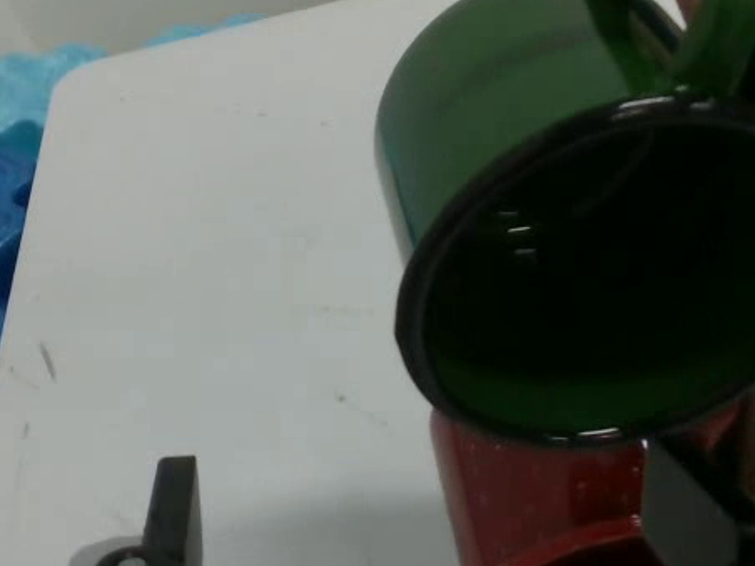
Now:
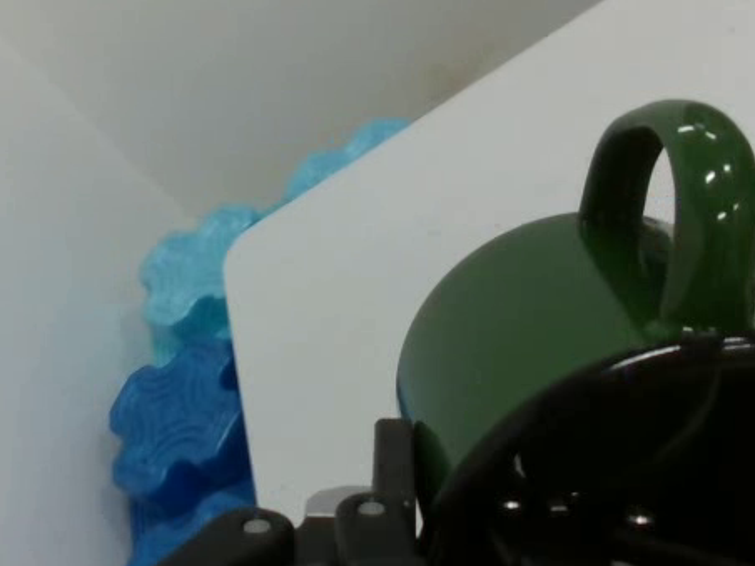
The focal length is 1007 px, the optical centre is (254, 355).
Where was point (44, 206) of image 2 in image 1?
out of view
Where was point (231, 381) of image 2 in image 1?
[23, 199]
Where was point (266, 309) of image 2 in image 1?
[82, 138]
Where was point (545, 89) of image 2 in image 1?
[407, 20]
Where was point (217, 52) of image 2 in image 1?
out of view
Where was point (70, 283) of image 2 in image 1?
out of view
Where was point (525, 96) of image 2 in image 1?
[388, 21]
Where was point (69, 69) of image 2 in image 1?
out of view
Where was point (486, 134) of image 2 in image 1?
[342, 43]
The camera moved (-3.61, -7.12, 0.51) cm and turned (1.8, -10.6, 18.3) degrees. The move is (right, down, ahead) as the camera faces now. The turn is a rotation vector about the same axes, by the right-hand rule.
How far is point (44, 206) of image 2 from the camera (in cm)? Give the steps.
In image 1: out of view, so can't triangulate
Depth ≈ 93.3 cm
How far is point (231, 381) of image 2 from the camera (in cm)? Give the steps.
In image 1: (23, 199)
Lens distortion: small
With the camera's turn undone = (23, 199) rotated by (-1.8, 10.6, -18.3) degrees = (180, 284)
Shift in y = 284 − 381 = -97 px
Pixels from centre = 284 − 355 = -71 px
Depth = (focal length × move down − pixels from centre × move ahead) / shift = (1007 × (-7.12) − (-71) × 0.51) / (-97) = (-7169.84 − (-36.21)) / (-97) = -7133.63 / (-97) = 73.5 cm
